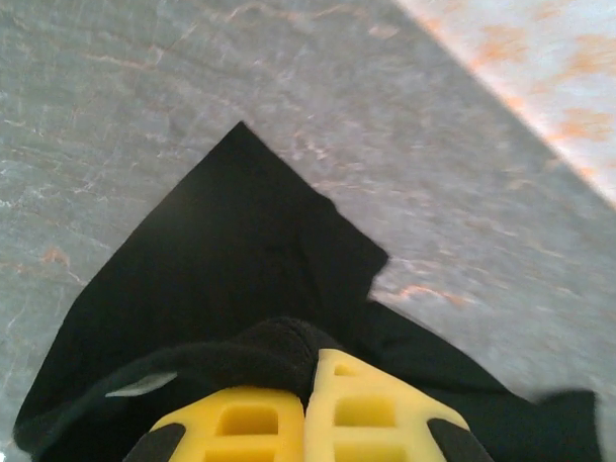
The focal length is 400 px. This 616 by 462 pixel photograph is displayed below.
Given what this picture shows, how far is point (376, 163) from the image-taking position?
0.415 m

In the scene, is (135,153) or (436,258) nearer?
(135,153)

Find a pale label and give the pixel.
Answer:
(143,382)

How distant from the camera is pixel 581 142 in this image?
0.498m

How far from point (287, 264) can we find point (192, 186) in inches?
4.31

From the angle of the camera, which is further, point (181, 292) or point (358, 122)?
point (358, 122)

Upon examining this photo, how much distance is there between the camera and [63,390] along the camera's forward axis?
28.9 centimetres

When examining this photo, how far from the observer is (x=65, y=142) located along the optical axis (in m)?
0.317

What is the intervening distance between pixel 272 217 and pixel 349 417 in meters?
0.301

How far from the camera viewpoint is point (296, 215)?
37.4 cm

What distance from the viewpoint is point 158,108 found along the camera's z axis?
1.136 feet

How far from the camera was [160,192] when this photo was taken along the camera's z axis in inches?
13.26

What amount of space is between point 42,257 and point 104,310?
0.062 metres

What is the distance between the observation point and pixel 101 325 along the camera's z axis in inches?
12.01

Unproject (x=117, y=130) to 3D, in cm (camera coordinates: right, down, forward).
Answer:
(-16.1, -8.5, 33.2)

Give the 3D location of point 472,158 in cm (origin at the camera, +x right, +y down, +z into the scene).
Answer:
(19.1, -8.4, 46.1)

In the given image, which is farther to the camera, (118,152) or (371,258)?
(371,258)

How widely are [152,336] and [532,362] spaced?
1.325ft
